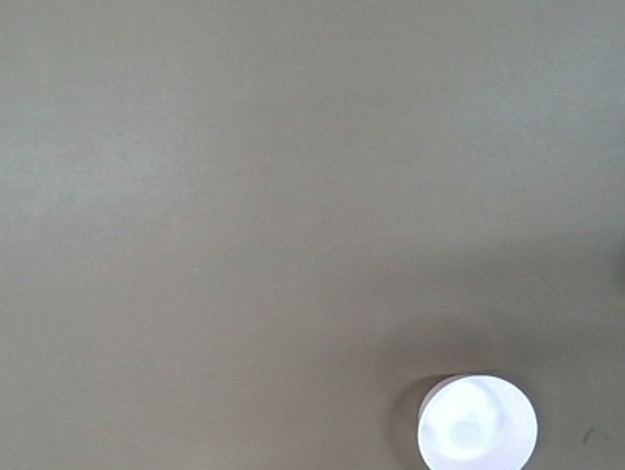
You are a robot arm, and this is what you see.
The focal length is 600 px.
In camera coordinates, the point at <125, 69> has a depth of 603 mm.
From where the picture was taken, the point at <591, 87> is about 637 mm away.
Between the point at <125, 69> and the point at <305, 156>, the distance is 200 mm.
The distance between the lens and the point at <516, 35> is 629 mm.
